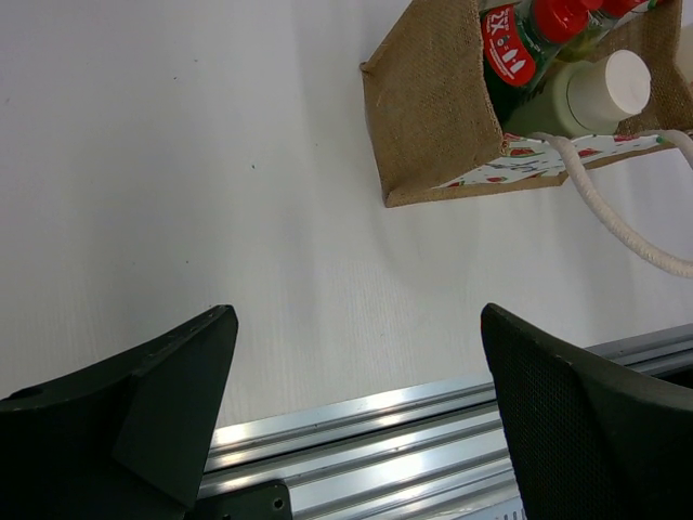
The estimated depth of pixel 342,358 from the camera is 37.2 centimeters.
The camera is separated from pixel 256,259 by 35.2 centimeters.
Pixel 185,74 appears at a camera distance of 34.3 centimeters.
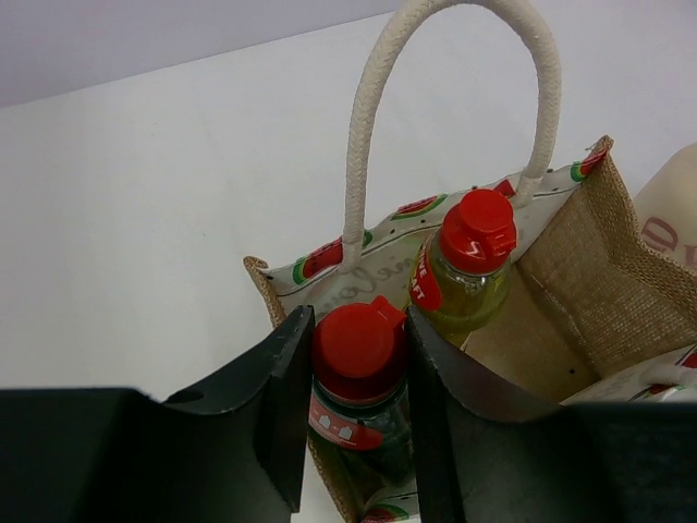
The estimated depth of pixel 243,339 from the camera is 35.2 centimeters.
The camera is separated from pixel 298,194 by 42.1 centimeters.
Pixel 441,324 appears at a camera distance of 19.7 centimeters.
